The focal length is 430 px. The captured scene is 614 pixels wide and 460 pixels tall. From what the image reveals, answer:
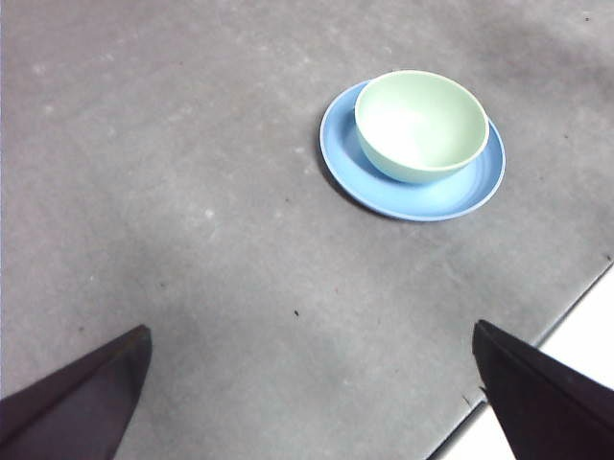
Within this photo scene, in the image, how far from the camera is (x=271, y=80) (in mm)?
541

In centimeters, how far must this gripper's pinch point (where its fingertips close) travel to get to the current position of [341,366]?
26.2

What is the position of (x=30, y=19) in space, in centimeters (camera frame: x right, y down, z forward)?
(-37.0, -27.6, 56.7)

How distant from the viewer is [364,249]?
0.429 m

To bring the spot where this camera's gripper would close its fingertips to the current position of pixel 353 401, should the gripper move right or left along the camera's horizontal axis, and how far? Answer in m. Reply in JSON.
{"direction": "right", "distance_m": 0.031}

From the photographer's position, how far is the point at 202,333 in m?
0.377

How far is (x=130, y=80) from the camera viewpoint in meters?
0.523

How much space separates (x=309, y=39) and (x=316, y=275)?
0.346m

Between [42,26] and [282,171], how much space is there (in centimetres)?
38.5

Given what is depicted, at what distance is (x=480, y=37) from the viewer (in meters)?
0.611

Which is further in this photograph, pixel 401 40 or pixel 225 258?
pixel 401 40

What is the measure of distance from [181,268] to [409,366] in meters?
0.222

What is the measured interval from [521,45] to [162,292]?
1.870ft

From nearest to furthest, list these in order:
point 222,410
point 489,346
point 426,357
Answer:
point 489,346
point 222,410
point 426,357

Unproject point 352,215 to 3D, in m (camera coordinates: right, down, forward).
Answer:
(0.040, -0.016, 0.449)

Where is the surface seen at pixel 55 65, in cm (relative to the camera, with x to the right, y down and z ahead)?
(-31.3, -19.9, 52.8)

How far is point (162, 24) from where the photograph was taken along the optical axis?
0.579 m

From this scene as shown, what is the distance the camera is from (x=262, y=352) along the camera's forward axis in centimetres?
37.2

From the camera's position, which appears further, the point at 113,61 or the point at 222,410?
the point at 113,61

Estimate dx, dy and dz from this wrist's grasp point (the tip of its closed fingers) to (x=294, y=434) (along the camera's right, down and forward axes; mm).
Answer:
(-17, 130, 219)

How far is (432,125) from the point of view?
50.0 centimetres

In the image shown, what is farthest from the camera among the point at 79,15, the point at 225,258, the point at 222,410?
the point at 79,15

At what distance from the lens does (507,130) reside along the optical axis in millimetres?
525

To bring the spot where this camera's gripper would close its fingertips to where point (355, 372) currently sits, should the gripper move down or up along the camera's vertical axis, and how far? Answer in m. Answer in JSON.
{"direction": "down", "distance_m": 0.090}

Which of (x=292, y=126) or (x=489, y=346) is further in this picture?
(x=292, y=126)

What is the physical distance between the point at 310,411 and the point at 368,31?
497 millimetres

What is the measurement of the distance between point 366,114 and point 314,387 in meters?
0.290
